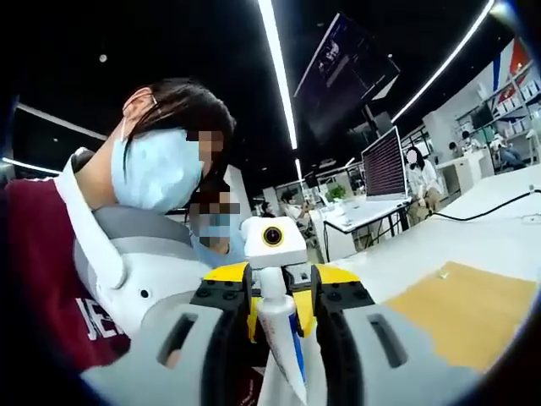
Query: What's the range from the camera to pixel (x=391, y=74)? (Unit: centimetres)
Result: 40.5
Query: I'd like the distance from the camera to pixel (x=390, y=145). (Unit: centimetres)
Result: 55.2
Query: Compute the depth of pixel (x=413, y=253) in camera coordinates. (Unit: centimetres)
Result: 35.2
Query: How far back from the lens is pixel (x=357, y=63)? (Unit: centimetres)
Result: 50.3
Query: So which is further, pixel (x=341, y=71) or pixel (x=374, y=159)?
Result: pixel (x=374, y=159)
